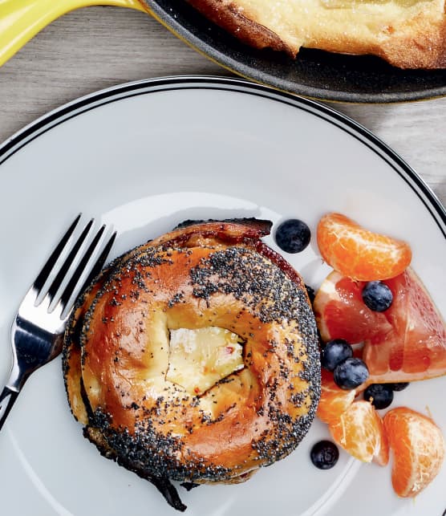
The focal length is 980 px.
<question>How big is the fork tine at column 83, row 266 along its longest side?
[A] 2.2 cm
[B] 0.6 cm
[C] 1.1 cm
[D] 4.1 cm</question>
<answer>[D] 4.1 cm</answer>
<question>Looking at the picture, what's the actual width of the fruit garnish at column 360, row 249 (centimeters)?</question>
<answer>2.1 cm</answer>
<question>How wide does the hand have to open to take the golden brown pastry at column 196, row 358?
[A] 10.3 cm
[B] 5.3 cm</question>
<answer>[A] 10.3 cm</answer>
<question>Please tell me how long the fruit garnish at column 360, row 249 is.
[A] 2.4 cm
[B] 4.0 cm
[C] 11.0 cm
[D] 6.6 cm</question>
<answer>[B] 4.0 cm</answer>
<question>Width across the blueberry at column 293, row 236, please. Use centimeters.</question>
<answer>1.5 cm</answer>
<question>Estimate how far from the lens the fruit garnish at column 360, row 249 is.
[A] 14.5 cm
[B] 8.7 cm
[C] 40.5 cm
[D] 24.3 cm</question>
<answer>[C] 40.5 cm</answer>
